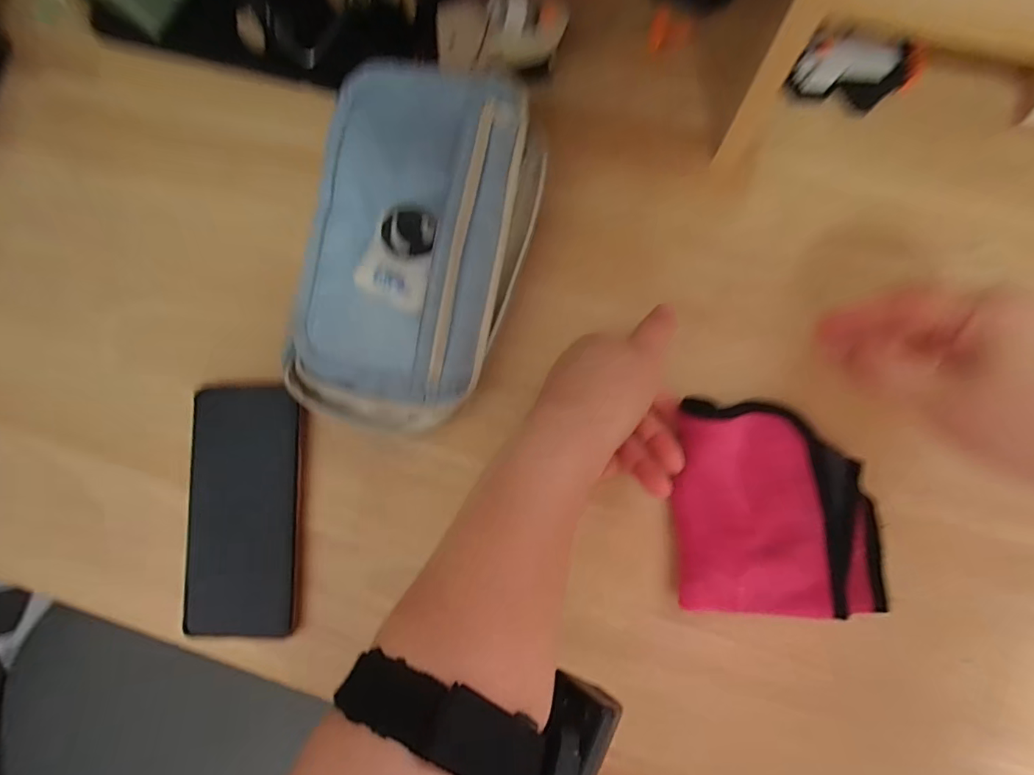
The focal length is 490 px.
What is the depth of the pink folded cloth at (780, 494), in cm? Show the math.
Edges: (776, 403), (777, 617)
Physical size ≈ 12.4 cm
Size in pixels = sqrt((777 - 776)^2 + (617 - 403)^2) = 214 px
Distance = focal length * physical size / size in pixels = 490 * 12.4 / 214 = 28.4 cm
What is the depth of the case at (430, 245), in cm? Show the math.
Edges: (453, 71), (383, 428)
Physical size ≈ 22.6 cm
Size in pixels = sqrt((453 - 383)^2 + (428 - 71)^2) = 364 px
Distance = focal length * physical size / size in pixels = 490 * 22.6 / 364 = 30.4 cm
